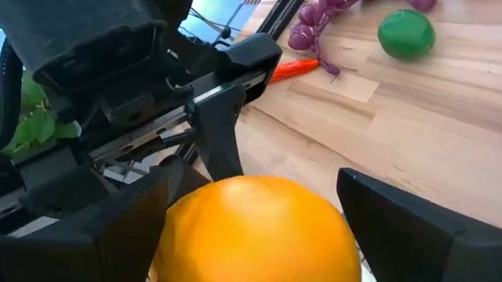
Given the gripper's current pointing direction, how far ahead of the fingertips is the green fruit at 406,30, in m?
Still 0.33 m.
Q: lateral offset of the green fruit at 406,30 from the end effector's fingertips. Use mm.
Close to 241 mm to the right.
